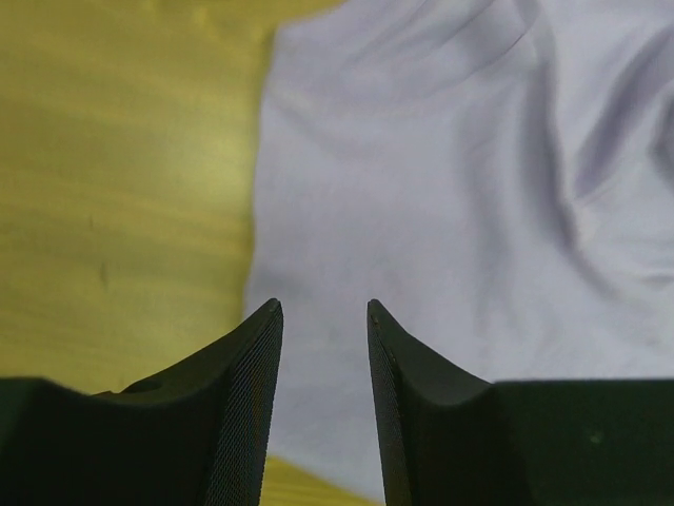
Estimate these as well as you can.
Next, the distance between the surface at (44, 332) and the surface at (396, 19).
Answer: about 0.229 m
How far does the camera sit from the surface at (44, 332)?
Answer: about 0.199 m
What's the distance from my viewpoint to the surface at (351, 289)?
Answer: about 0.214 m
